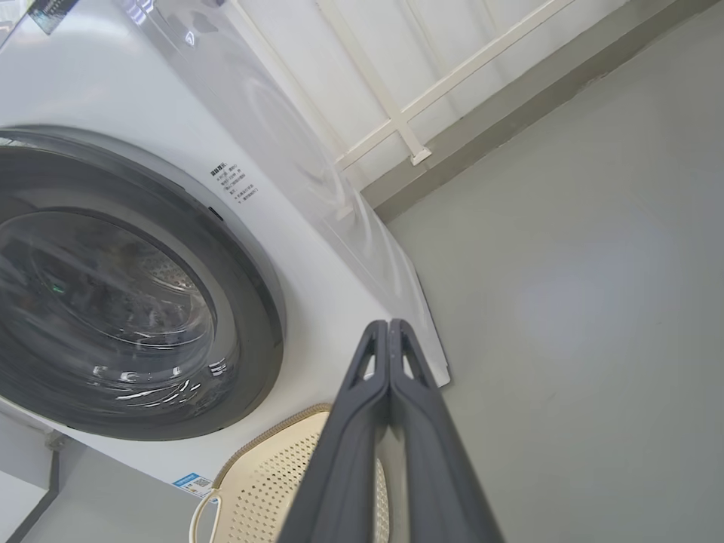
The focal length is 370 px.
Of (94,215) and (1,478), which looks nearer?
(94,215)

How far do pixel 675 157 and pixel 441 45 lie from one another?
699mm

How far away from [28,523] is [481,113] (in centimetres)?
204.1

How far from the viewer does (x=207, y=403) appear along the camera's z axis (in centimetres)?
52.9

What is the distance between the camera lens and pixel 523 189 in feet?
2.926

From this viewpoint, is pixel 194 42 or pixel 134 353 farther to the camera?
pixel 134 353

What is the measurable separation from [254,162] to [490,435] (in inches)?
18.56

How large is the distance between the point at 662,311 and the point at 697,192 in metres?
0.249

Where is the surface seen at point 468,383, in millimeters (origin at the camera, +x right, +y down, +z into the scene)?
(175, 184, 594)

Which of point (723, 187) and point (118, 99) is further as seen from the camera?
point (723, 187)

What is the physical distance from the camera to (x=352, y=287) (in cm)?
48.6

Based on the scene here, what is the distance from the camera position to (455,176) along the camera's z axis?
118.2 centimetres

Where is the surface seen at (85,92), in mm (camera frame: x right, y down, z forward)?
(-267, -173, 356)

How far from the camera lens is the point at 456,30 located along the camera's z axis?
1.040 metres

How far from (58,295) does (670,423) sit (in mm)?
792

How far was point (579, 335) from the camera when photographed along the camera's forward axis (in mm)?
529

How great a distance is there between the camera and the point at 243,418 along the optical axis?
1.816ft

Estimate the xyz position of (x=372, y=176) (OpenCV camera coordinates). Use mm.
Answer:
(35, -299, 1163)

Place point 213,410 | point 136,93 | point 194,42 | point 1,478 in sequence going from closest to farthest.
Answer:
point 136,93 → point 194,42 → point 213,410 → point 1,478

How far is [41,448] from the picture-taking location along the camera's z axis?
133.5cm

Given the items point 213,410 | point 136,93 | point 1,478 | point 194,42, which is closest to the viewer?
point 136,93

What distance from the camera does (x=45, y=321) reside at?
528 millimetres

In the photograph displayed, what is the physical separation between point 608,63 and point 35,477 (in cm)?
225.7
